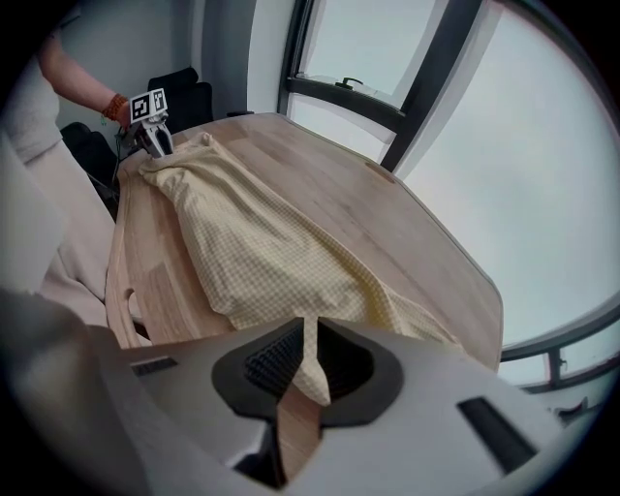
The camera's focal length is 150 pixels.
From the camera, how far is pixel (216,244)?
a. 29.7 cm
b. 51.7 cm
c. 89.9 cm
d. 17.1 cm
d
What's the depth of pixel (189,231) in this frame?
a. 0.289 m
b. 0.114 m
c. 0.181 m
c
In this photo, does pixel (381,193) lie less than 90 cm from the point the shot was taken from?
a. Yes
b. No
a
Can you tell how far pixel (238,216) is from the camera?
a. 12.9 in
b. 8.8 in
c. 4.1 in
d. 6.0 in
b
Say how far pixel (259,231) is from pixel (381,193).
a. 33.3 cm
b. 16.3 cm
a
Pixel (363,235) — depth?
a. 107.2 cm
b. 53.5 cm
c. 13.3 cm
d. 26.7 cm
d
